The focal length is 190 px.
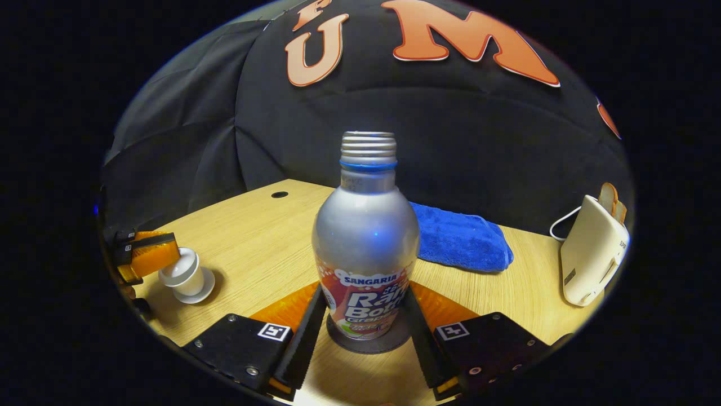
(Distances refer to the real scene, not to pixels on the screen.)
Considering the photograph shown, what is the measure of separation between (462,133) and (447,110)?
0.065 m

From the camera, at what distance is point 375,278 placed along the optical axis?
87 mm

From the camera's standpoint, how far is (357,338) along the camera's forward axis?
0.446 feet

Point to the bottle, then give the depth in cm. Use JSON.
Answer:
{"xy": [365, 242], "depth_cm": 8.0}

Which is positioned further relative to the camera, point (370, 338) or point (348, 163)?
point (370, 338)

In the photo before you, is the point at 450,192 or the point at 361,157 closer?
the point at 361,157

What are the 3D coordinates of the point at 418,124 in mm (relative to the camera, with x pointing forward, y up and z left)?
(357, 250, -143)

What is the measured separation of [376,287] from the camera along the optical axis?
0.090 metres

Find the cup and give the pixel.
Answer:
(183, 276)

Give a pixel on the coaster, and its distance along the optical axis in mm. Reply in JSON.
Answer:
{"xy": [366, 344], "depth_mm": 136}

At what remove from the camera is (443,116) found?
1.026 ft

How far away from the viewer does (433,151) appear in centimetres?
37.8

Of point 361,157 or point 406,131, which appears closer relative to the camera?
point 361,157

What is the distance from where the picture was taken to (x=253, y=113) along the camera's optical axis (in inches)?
20.84

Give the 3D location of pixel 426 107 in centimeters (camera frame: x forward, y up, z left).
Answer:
(32.2, 28.4, -15.5)

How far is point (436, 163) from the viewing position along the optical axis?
39.1cm

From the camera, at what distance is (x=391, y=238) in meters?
0.081

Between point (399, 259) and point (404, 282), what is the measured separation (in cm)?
2.6

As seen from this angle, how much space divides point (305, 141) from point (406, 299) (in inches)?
25.47

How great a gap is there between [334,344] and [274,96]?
0.801 m
